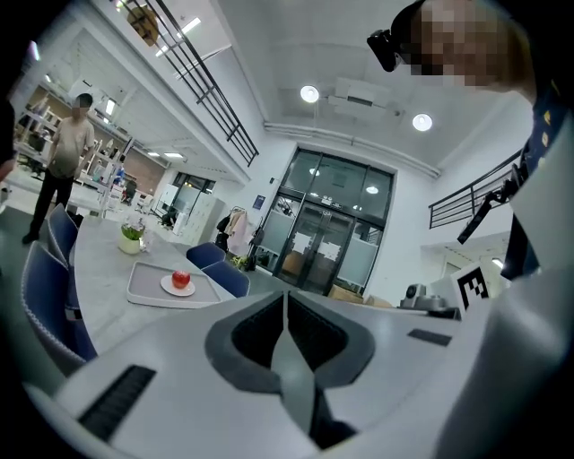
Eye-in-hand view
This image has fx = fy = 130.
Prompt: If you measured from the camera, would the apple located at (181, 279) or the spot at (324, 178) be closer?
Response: The apple located at (181, 279) is nearer.

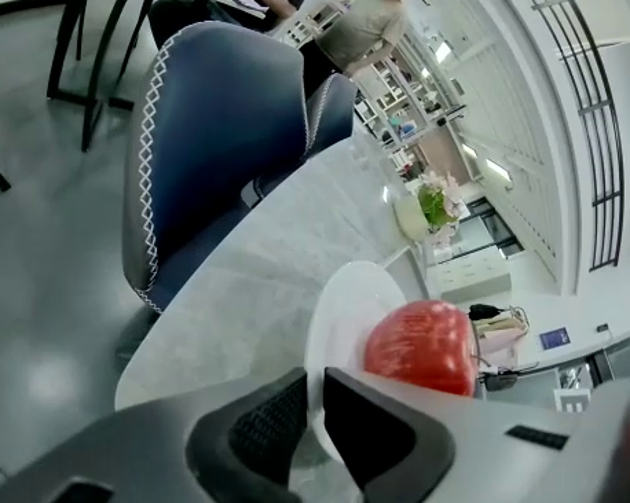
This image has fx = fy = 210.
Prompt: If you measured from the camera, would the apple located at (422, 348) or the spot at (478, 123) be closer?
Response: The apple located at (422, 348) is nearer.

